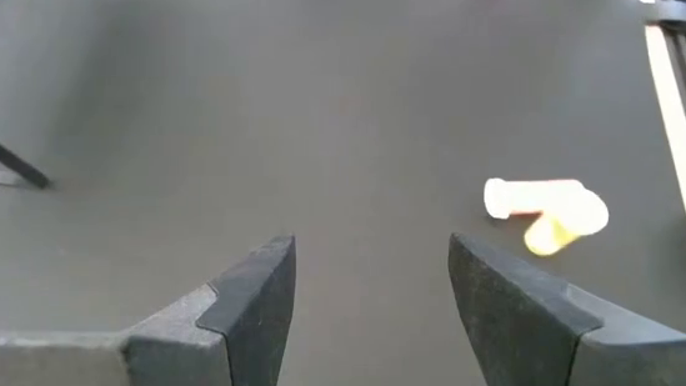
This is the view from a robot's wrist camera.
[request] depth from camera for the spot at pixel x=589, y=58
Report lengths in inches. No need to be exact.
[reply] 15
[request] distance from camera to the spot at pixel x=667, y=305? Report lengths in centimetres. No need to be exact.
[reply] 28
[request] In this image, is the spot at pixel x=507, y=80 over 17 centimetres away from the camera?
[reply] Yes
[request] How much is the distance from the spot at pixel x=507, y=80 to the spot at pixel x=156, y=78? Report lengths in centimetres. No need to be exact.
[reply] 32
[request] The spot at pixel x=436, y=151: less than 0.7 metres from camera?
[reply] Yes
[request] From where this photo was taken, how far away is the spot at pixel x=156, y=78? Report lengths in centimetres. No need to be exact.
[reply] 38
